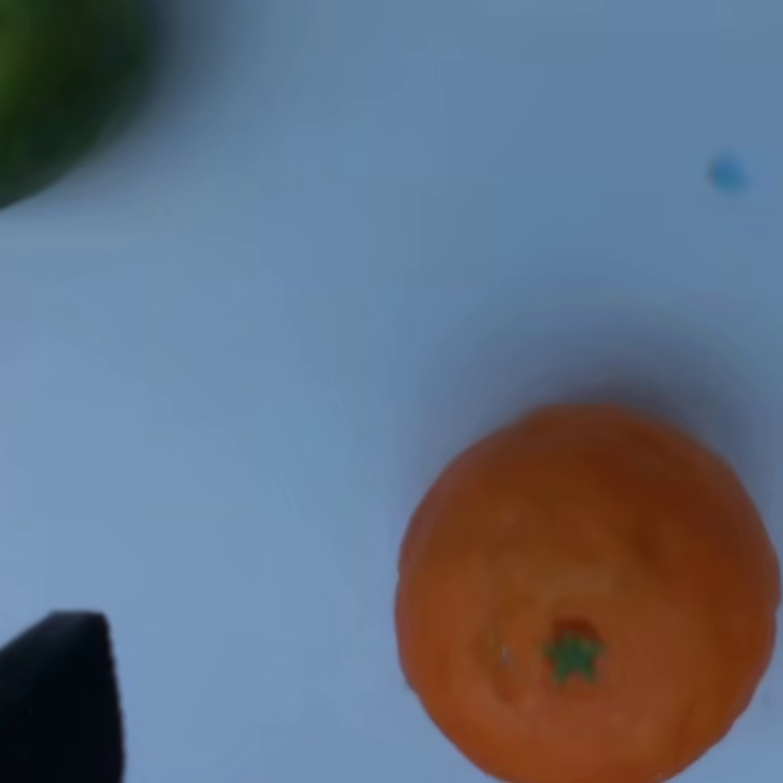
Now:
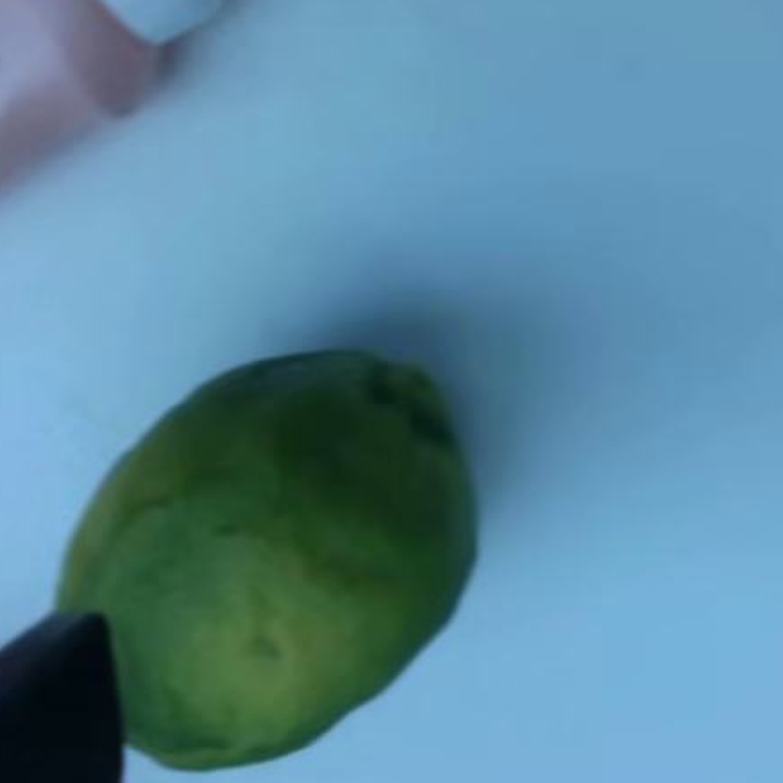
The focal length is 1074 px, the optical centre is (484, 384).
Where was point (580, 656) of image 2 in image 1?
[299, 278]
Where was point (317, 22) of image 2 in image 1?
out of view
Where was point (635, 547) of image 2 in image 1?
[365, 173]
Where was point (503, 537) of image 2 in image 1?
[239, 145]
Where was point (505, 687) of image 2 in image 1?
[222, 301]
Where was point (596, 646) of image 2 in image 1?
[316, 269]
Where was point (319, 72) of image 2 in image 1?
out of view
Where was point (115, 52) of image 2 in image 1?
out of view
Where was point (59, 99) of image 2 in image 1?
out of view
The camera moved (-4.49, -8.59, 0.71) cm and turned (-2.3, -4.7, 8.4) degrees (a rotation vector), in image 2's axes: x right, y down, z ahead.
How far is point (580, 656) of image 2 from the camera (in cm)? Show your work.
Match in image 1: (299, 278)
Lens distortion: small
With the camera's turn undone = (299, 278) rotated by (2.3, 4.7, -8.4) degrees = (371, 257)
Shift in y = 257 - 656 = -399 px
Pixels from centre = 257 - 384 = -127 px
Depth = (focal length × move down - pixels from centre × move ahead) / shift = (1074 × (-8.59) - (-127) × 0.71) / (-399) = (-9225.66 - (-90.17)) / (-399) = -9135.49 / (-399) = 22.9 cm
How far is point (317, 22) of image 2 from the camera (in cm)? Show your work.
Match in image 1: out of view, so can't triangulate
Estimated depth ≈ 21.1 cm
